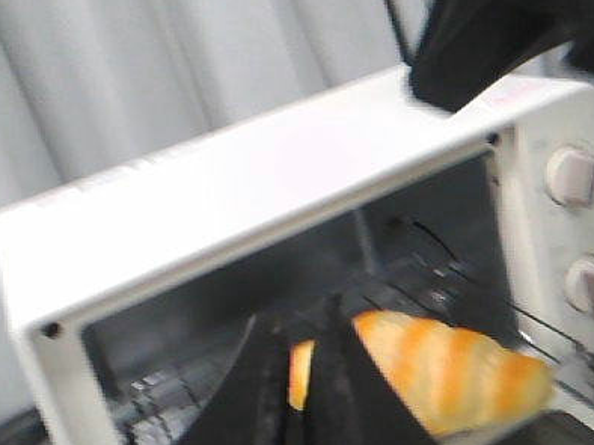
<question>Give me the depth of point (x=490, y=222).</question>
<answer>490 millimeters</answer>
<question>How far does the camera sit from point (x=294, y=420)?</question>
<answer>108 millimeters</answer>
<question>What's the range from the camera to point (x=425, y=398)?</question>
<answer>385 millimeters</answer>
<question>What's the camera depth reading for point (x=156, y=227)?</question>
<answer>401 millimeters</answer>
<question>What's the camera depth reading for point (x=269, y=358)?</question>
<answer>96 millimeters</answer>
<question>Can you tell how far point (x=567, y=122) is from the camera?</question>
<answer>442 millimeters</answer>
<question>What's the camera depth reading for point (x=23, y=193)?</question>
<answer>639 millimeters</answer>
